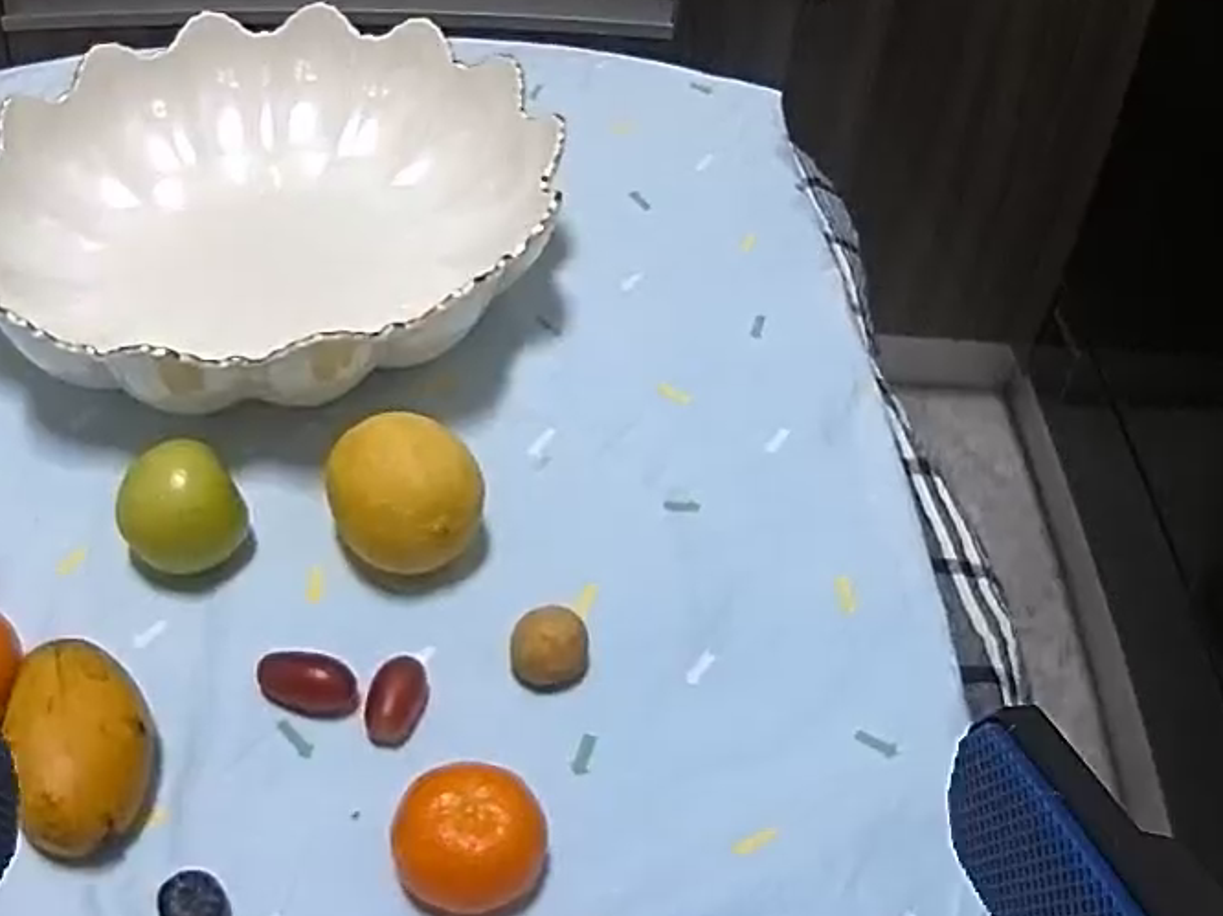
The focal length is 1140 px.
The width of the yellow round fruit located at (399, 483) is 53 mm.
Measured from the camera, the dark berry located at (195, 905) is 302 mm away.
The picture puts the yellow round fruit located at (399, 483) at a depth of 381 mm.
